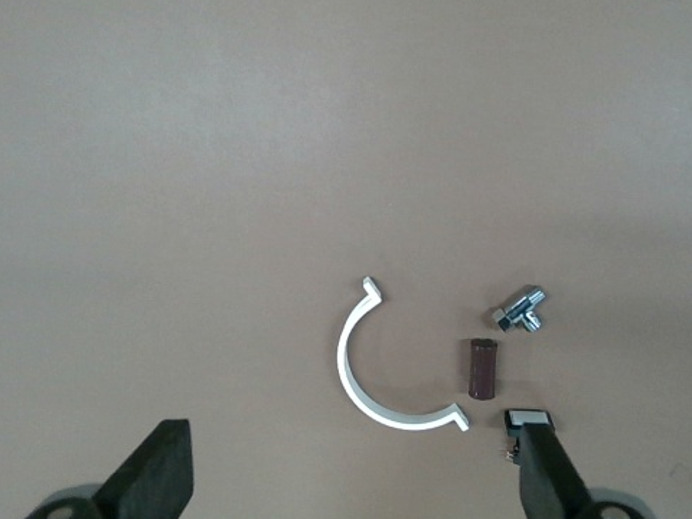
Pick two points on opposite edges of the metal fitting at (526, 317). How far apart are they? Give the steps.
Physical size ≈ 3.9 cm
Edges: (514, 300), (535, 329)
Apparent size = sqrt((535 - 514)^2 + (329 - 300)^2) = 36 px
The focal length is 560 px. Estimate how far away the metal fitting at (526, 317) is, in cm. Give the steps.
Depth = focal length * physical size / apparent size = 560 * 3.9 / 36 = 60.7 cm
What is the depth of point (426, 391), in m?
0.631
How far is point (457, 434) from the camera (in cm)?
63.6
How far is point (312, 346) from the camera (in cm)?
63.0
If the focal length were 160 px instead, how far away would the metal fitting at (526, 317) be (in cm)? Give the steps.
Depth = focal length * physical size / apparent size = 160 * 3.9 / 36 = 17.3 cm
